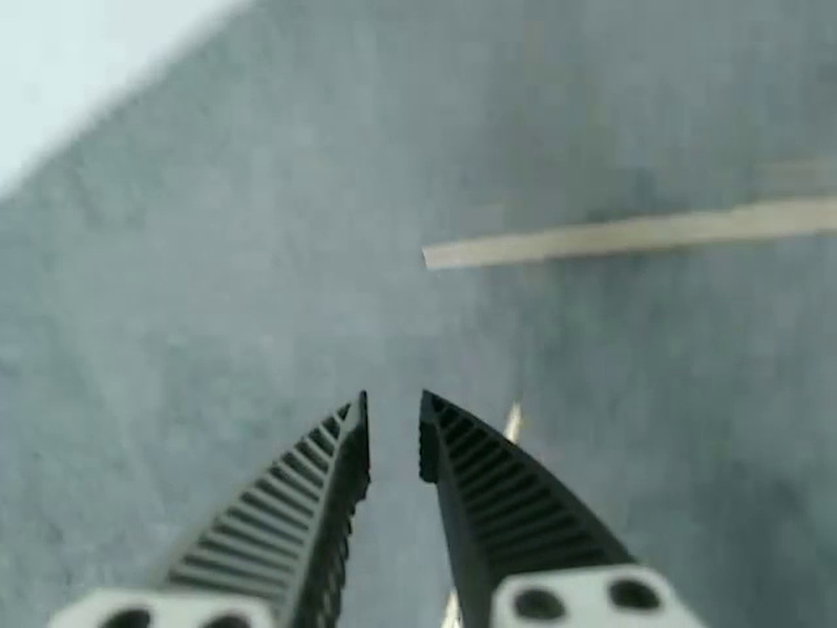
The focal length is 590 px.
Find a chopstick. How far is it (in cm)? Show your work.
Position in the image: (628, 237)
Endpoints: (629, 218), (632, 251)
Apparent size = sqrt((632 - 629)**2 + (251 - 218)**2) = 33 px
True size ~ 1.5 cm
Distance = focal length * true size / apparent size = 590 * 1.5 / 33 = 26.8 cm
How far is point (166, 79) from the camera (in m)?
0.34
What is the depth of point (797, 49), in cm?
25.6
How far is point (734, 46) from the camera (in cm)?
26.2
